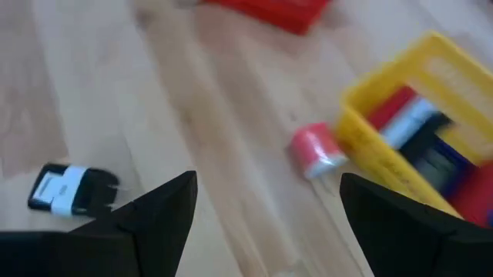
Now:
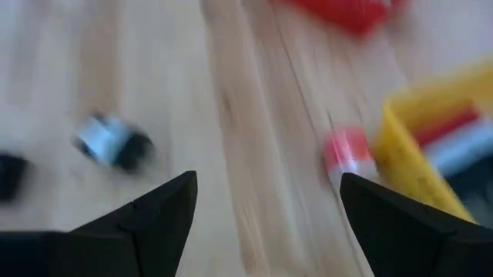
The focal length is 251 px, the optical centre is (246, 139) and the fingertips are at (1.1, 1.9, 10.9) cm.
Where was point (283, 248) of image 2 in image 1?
[277, 250]
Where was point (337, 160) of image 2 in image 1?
[309, 157]
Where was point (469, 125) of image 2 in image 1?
[410, 102]
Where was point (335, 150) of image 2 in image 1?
[305, 147]
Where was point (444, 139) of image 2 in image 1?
[393, 119]
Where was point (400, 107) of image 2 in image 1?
[353, 99]
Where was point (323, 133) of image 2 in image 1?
[289, 131]
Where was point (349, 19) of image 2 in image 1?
[290, 17]
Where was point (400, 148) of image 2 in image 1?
[360, 136]
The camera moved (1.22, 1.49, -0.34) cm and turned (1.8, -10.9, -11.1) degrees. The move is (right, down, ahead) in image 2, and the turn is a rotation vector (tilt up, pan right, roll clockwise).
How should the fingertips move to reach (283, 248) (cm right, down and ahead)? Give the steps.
Same point in image 1: (277, 250)
Lens distortion: small
Corrected for the turn = (277, 250) rotated by (-1.8, 10.9, 11.1) degrees = (303, 272)
Disparity in y = 272 − 248 = 24 px
Pixels from centre = 272 − 139 = 133 px
Depth = (focal length × move down − pixels from centre × move ahead) ÷ disparity = (251 × 1.49 − 133 × (-0.34)) ÷ 24 = (373.99 − (-45.22)) ÷ 24 = 419.21 ÷ 24 = 17.5 cm
Right of the camera = (x − centre x) × depth ÷ focal length = (283 − 246) × 17.5 ÷ 251 = 2.6 cm
Down from the camera = (y − centre y) × depth ÷ focal length = (248 − 139) × 17.5 ÷ 251 = 7.6 cm
Offset = (right, down, depth) − fingertips = (2.6, 7.6, 17.5) − (1.1, 1.9, 10.9) = (1.5, 5.7, 6.6) cm
Would closing now pinch that exact spot? no
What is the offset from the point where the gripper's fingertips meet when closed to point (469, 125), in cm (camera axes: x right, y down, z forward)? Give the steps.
Same point in image 1: (410, 102)
Lens distortion: small
Corrected for the turn = (410, 102) rotated by (-1.8, 10.9, 11.1) degrees = (492, 147)
Disparity in x = 492 − 469 = 23 px
Pixels from centre = 492 − 246 = 246 px
Depth = (focal length × move right − pixels from centre × move ahead) ÷ disparity = (251 × 1.22 − 246 × (-0.34)) ÷ 23 = (306.22 − (-83.64)) ÷ 23 = 389.86 ÷ 23 = 17.0 cm
Right of the camera ≈ 15.3 cm
Down from the camera ≈ -1.0 cm
Offset = (right, down, depth) − fingertips = (15.3, -1.0, 17.0) − (1.1, 1.9, 10.9) = (14.2, -2.9, 6.1) cm
Would closing now pinch that exact spot? no
